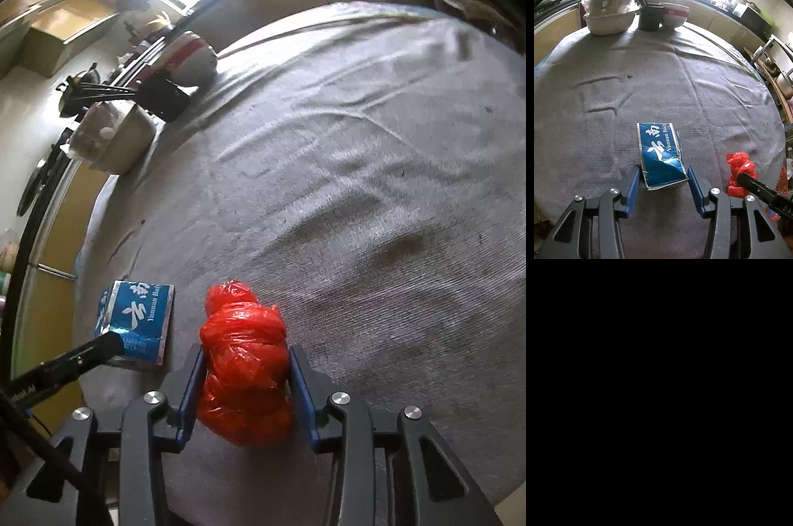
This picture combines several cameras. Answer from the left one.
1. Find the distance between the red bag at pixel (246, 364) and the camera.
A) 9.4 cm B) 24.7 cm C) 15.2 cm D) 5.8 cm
A
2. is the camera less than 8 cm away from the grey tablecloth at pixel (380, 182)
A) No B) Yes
A
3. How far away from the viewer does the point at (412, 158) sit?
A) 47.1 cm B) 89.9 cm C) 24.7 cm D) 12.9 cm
D
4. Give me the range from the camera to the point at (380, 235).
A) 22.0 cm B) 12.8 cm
B
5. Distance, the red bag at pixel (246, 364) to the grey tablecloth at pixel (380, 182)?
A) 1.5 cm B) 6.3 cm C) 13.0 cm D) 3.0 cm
C
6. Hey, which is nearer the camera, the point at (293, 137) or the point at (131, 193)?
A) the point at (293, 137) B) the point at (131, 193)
A
